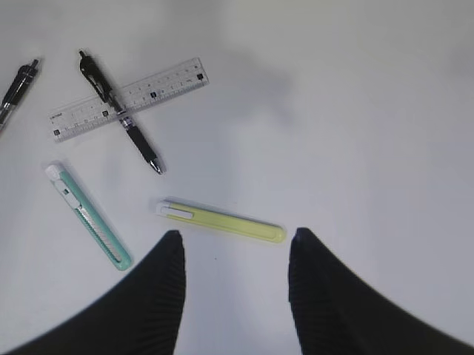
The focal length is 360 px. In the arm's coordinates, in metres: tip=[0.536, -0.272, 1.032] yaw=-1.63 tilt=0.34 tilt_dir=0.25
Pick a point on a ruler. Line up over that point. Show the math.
Ruler: at (72, 120)
Spot straight below the gripper: (256, 165)
Offset right in the image ≈ -0.180 m
Offset up in the image ≈ 0.043 m
Image right, in the arm's axes = (cos(yaw), sin(yaw)) = (cos(-1.63), sin(-1.63)) = (-0.059, -0.998)
Image up, in the arm's axes = (-sin(yaw), cos(yaw)) = (0.998, -0.059)
Move = offset right × image right + offset up × image up = -0.180 × (-0.059, -0.998) + 0.043 × (0.998, -0.059) = (0.054, 0.177) m
New position = tip + move = (0.536, -0.272) + (0.054, 0.177) = (0.590, -0.095) m
Distance to move = √(0.054² + 0.177²) = 0.185 m
Lined up before moving (within 0.02 m)? 0.185 ≥ 0.02, so no
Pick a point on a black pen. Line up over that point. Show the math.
Black pen: at (87, 66)
Spot straight below the gripper: (256, 165)
Offset right in the image ≈ -0.168 m
Offset up in the image ≈ 0.096 m
Image right, in the arm's axes = (cos(yaw), sin(yaw)) = (cos(-1.63), sin(-1.63)) = (-0.059, -0.998)
Image up, in the arm's axes = (-sin(yaw), cos(yaw)) = (0.998, -0.059)
Move = offset right × image right + offset up × image up = -0.168 × (-0.059, -0.998) + 0.096 × (0.998, -0.059) = (0.106, 0.162) m
New position = tip + move = (0.536, -0.272) + (0.106, 0.162) = (0.642, -0.110) m
Distance to move = √(0.106² + 0.162²) = 0.194 m
Lined up before moving (within 0.02 m)? 0.194 ≥ 0.02, so no
